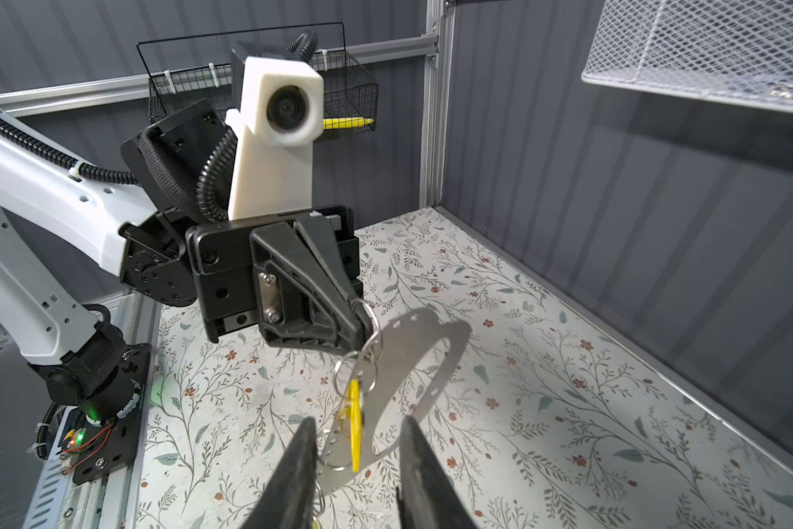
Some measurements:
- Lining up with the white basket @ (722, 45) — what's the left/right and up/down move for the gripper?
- Needs 31.3 cm right and 12.0 cm up to point at the white basket.
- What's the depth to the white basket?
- 26.3 cm or so.
